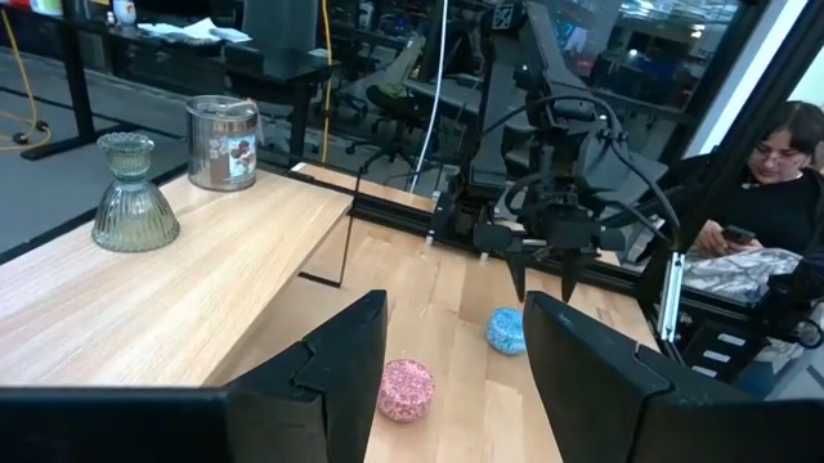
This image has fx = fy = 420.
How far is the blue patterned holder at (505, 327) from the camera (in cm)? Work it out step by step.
Actual size ≈ 6.1 cm
Edge pixels: (502, 309), (507, 354)
Size in the image = √((507 − 502)² + (354 − 309)²) = 45 px
Depth = focal length × actual size / size in the image = 420 × 6.1 / 45 = 56.9 cm
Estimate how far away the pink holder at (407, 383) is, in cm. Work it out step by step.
Actual size ≈ 6.5 cm
Edge pixels: (400, 420), (412, 360)
Size in the image = √((412 − 400)² + (420 − 360)²) = 61 px
Depth = focal length × actual size / size in the image = 420 × 6.5 / 61 = 44.8 cm
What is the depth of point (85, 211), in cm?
197.6
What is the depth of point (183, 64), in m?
3.425
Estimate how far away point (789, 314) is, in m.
0.738
